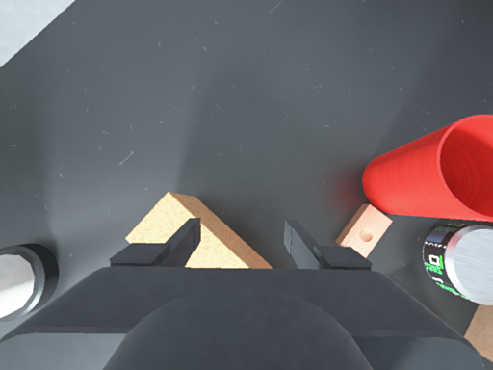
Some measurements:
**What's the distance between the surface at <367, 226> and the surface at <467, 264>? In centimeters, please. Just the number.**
10.1

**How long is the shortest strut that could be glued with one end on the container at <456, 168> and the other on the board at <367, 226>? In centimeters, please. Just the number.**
0.8

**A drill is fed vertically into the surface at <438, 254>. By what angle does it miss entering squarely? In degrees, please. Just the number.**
90

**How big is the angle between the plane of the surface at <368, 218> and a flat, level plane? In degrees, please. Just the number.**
1

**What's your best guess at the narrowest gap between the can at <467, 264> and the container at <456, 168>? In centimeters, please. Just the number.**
3.2

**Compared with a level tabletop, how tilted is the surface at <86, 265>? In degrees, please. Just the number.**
0

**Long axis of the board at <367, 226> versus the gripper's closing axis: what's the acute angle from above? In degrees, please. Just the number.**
52

